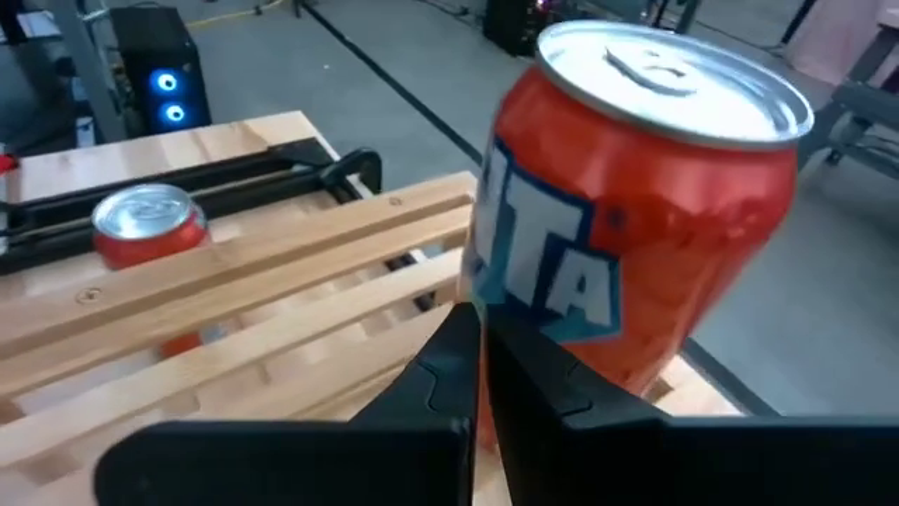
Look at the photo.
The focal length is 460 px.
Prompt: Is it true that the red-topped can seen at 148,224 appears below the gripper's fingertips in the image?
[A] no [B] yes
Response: A

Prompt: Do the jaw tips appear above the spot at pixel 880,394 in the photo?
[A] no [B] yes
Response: B

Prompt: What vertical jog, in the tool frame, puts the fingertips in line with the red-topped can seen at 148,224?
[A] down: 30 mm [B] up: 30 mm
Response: A

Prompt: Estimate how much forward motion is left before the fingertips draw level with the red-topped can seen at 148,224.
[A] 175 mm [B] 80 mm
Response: A

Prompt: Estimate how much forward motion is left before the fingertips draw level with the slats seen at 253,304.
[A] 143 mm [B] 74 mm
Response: B

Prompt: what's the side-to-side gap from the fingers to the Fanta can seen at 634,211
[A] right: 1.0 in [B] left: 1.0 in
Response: A

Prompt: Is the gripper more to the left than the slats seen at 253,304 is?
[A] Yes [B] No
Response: B

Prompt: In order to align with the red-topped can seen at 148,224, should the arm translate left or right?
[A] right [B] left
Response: B

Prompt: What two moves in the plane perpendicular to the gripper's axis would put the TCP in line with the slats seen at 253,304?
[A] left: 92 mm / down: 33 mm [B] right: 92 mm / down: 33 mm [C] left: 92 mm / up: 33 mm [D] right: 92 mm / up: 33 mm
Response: A

